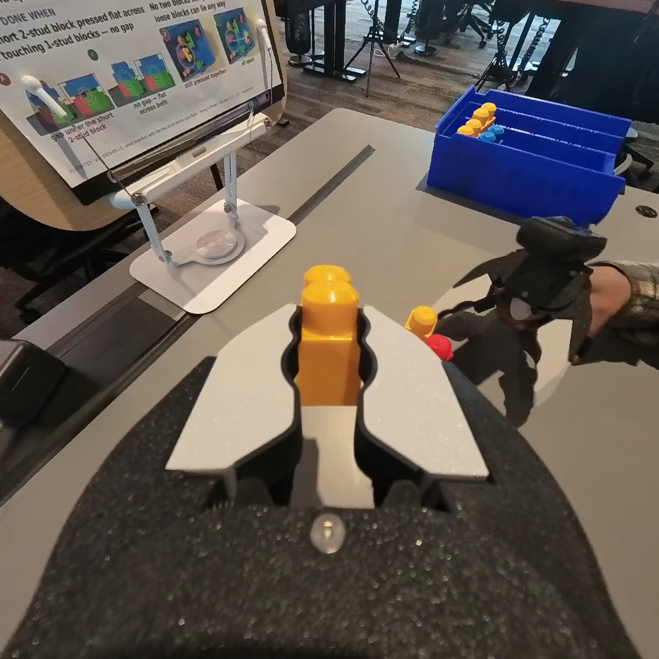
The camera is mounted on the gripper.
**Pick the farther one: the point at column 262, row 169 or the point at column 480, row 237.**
the point at column 262, row 169

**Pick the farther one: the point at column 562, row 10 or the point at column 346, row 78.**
the point at column 346, row 78

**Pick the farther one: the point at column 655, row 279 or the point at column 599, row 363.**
the point at column 599, row 363

